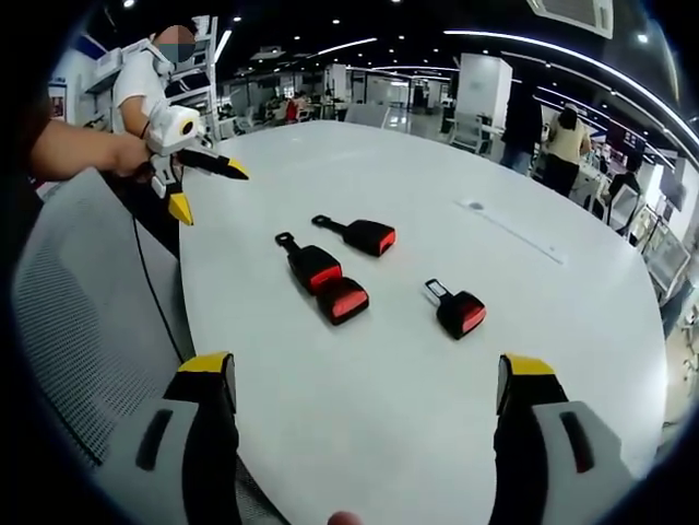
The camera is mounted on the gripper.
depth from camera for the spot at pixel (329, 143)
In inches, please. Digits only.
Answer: 39.1
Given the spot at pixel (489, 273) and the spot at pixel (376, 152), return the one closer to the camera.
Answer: spot at pixel (489, 273)
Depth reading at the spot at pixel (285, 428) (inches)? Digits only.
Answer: 6.7
